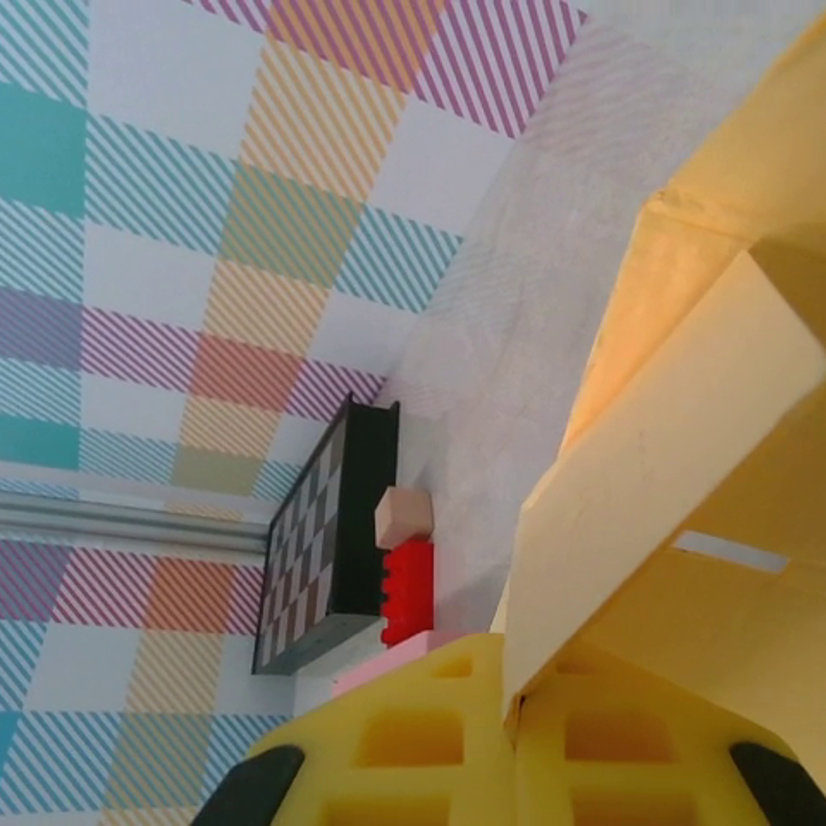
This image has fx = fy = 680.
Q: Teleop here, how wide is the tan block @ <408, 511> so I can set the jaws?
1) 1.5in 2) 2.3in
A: 1
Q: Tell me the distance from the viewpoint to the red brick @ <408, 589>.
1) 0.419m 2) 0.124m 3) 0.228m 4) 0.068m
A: 1
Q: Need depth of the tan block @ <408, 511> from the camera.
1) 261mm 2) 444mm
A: 2
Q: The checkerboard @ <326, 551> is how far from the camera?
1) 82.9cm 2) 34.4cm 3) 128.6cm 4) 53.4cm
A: 4
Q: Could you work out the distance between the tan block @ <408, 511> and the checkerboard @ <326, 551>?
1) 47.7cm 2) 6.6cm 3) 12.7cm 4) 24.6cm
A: 3
